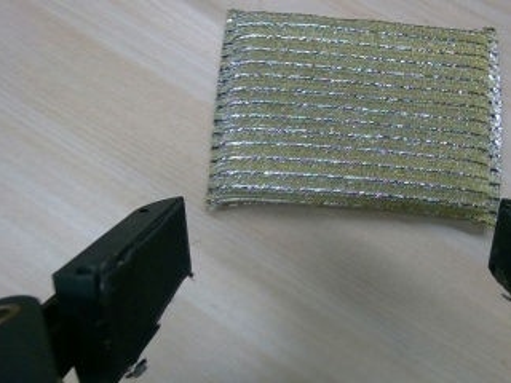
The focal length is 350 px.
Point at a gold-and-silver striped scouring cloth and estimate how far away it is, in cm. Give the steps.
Location: (358, 107)
Opposite edges: (217, 108), (500, 126)
Apparent span = √((500 − 217)² + (126 − 108)²) = 284 px
Actual span ≈ 12.9 cm
Depth = focal length × actual span ÷ apparent span = 350 × 12.9 ÷ 284 = 15.9 cm
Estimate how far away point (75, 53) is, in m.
0.173
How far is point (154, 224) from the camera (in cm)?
7.9
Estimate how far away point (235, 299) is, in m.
0.152
